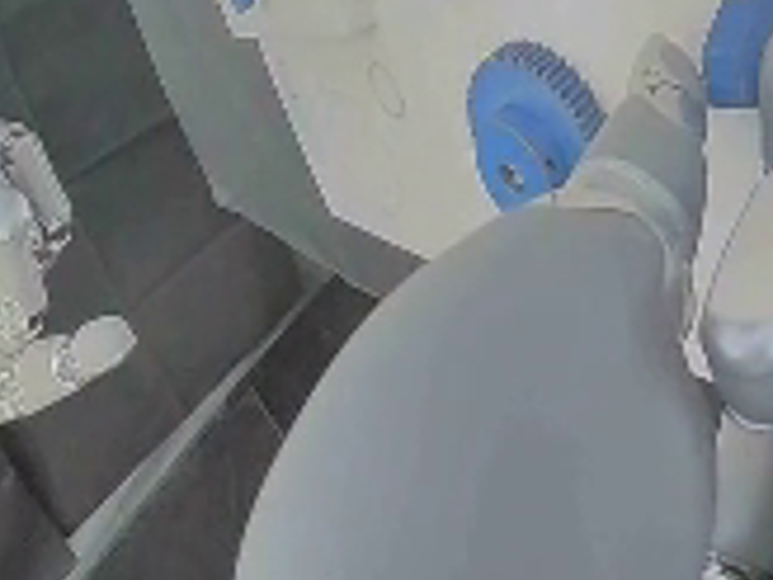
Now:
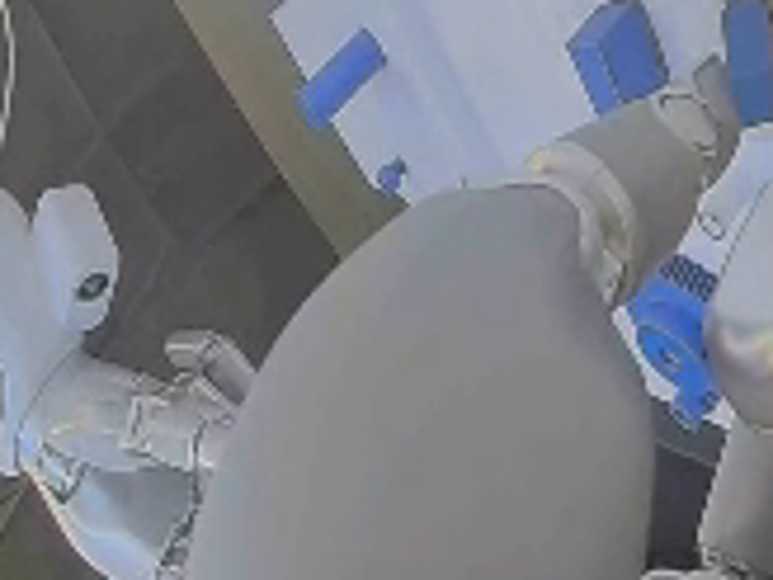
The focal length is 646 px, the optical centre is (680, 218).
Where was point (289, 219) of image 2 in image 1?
[172, 162]
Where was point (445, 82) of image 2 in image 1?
out of view
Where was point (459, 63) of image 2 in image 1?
out of view
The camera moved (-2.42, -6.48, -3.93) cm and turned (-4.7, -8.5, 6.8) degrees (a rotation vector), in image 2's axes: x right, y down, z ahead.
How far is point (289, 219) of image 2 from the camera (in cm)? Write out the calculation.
Same point in image 1: (172, 162)
Lens distortion: too large to triangulate
Estimated depth: about 111.9 cm
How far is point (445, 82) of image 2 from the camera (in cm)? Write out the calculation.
Same point in image 1: out of view, so can't triangulate
Estimated depth: about 23.9 cm
